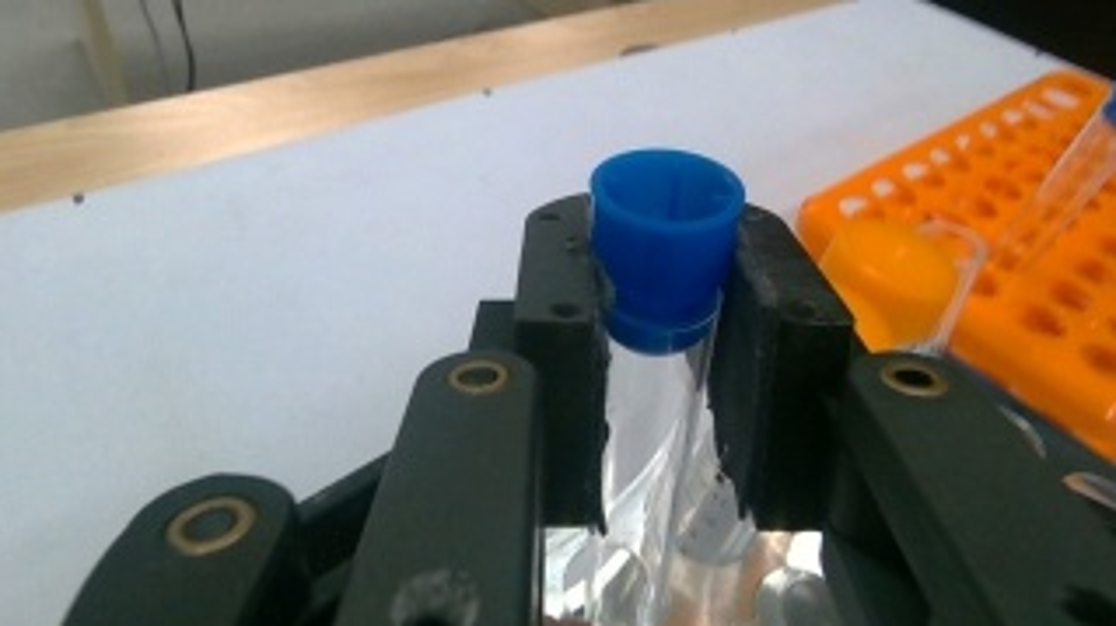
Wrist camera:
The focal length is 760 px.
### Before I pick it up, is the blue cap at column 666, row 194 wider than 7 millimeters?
Yes.

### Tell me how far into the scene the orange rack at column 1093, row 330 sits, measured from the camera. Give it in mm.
240 millimeters.

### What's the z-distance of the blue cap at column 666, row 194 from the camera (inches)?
4.5 inches.

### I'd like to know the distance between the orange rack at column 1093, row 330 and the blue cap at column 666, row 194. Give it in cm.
20.1 centimeters.

